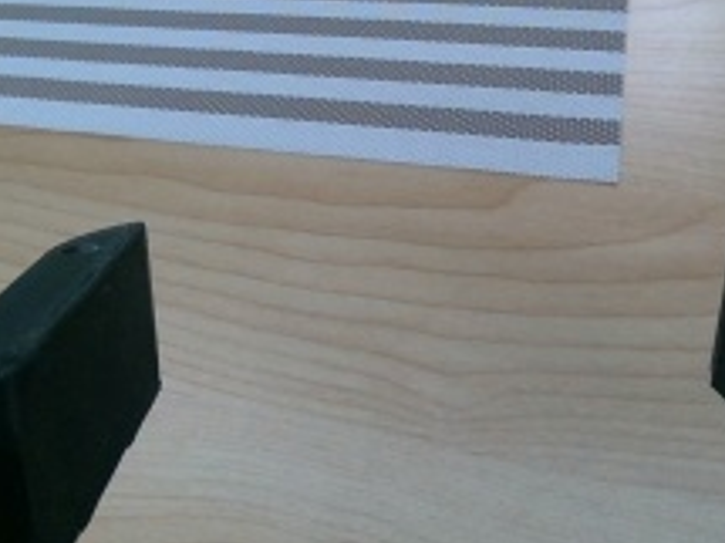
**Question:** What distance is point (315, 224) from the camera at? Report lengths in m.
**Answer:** about 0.216 m

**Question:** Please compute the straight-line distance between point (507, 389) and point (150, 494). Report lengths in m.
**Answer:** about 0.088 m

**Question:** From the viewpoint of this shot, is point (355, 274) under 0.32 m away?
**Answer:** yep

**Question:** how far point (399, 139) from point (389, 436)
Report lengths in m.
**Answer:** about 0.098 m

